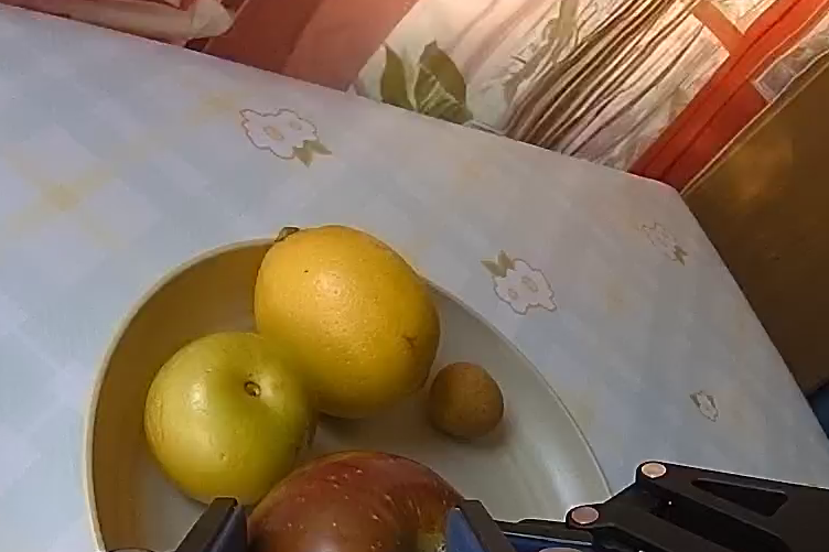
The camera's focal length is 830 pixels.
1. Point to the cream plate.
x=557, y=450
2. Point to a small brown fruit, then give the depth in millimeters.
x=465, y=399, 268mm
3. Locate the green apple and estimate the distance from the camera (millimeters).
x=226, y=417, 186mm
